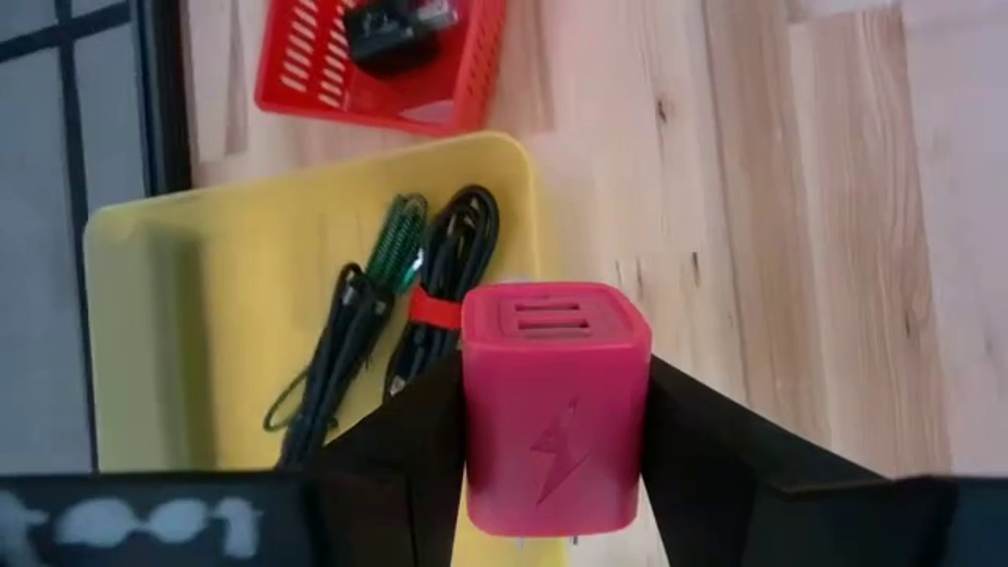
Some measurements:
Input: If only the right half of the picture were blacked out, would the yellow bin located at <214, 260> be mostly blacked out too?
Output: no
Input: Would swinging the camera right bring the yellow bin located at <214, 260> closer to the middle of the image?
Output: no
